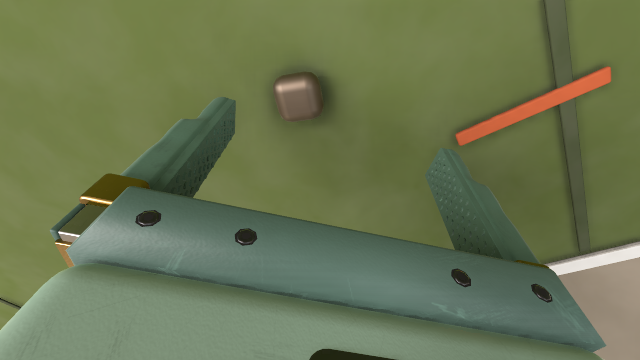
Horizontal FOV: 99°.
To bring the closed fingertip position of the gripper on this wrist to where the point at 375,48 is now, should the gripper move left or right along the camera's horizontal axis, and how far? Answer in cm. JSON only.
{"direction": "right", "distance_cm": 2.1}

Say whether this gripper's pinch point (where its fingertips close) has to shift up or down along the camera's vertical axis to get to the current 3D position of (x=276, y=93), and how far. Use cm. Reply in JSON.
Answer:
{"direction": "up", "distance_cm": 2.7}

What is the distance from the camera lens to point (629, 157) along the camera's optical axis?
0.589ft

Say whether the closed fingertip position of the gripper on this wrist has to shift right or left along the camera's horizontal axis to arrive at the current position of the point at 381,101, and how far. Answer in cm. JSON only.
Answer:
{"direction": "right", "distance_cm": 2.8}

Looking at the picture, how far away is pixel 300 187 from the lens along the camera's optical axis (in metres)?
0.21

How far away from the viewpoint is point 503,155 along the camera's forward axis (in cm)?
18.5

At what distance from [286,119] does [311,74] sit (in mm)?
30

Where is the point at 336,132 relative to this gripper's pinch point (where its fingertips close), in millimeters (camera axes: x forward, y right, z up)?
(32, 2, 10)

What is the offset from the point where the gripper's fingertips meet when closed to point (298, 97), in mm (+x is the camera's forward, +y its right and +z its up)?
(2, -21, 24)

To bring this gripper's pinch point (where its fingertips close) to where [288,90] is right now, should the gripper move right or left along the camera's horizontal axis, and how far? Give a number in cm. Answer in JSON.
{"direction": "left", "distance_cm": 2.7}

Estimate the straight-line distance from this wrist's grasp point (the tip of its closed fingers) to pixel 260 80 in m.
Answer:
0.06

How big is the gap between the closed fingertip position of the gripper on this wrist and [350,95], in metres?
0.04

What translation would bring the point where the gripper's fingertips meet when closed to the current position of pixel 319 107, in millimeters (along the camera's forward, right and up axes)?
(8, -10, 20)

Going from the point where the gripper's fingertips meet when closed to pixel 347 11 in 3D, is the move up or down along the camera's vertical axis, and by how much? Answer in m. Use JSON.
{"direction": "up", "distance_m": 0.064}

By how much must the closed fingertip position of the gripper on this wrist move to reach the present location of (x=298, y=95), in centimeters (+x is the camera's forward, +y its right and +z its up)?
(0.2, -2.1, 2.5)

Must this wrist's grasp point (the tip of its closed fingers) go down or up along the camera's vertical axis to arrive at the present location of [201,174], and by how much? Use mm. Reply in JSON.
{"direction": "down", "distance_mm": 20}

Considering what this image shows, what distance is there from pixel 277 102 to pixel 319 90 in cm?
2.5

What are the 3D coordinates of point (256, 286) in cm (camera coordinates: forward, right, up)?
(5.2, -1.2, -2.0)

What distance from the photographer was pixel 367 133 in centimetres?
18.2

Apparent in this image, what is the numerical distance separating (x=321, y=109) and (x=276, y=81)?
0.03m
